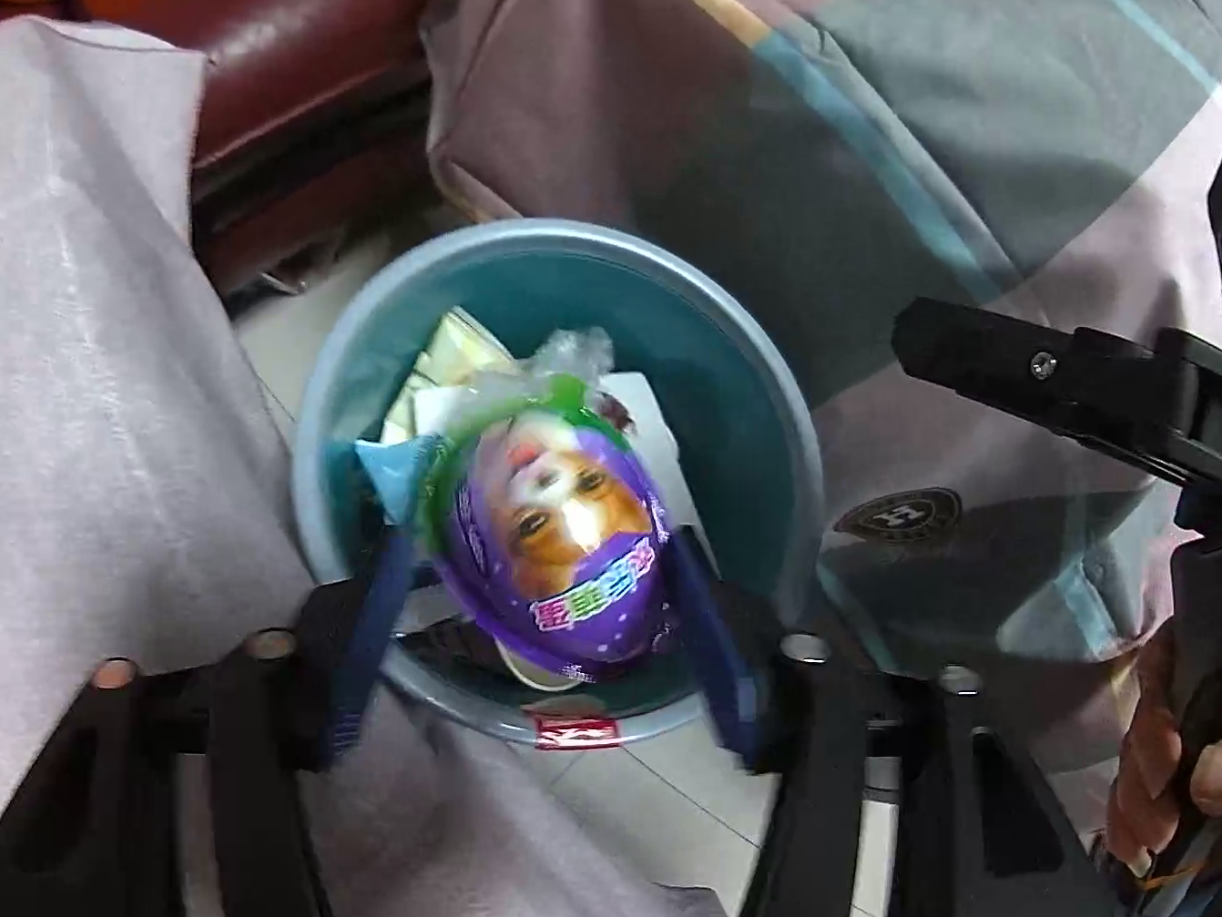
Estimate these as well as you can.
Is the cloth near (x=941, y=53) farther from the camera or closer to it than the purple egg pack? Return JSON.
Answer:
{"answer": "farther"}
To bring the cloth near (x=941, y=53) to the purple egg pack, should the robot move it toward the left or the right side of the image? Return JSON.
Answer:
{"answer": "left"}
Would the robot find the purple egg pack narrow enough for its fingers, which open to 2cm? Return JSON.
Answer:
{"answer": false}
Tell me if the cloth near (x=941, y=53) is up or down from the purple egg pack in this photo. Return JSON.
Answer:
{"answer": "up"}
